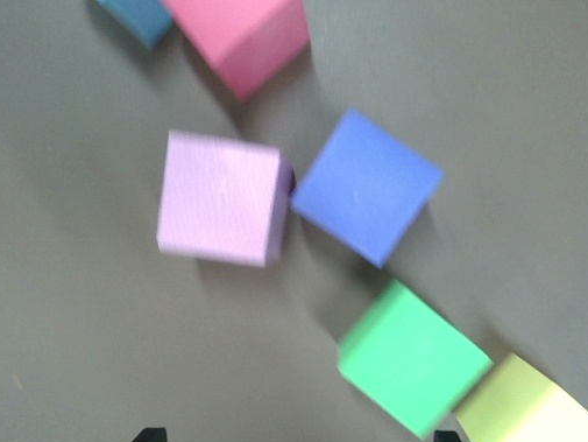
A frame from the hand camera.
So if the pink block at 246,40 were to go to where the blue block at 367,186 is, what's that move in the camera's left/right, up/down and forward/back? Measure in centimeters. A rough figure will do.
right 6, down 8 and forward 0
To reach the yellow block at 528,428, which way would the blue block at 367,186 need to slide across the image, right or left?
right
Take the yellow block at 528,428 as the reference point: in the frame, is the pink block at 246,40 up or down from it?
up
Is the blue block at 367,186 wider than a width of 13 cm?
No.
